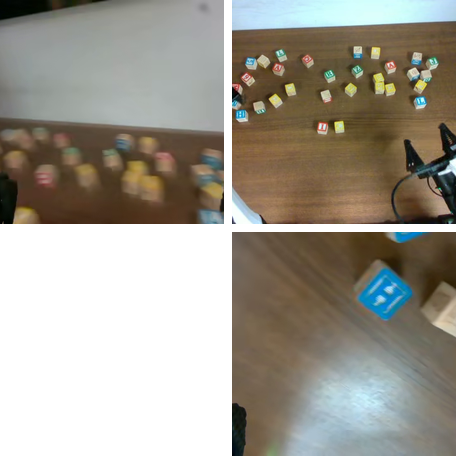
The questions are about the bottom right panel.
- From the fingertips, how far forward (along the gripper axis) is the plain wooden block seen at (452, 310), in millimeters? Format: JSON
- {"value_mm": 84}
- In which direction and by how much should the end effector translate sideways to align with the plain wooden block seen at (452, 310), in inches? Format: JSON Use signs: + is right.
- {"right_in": 3.1}
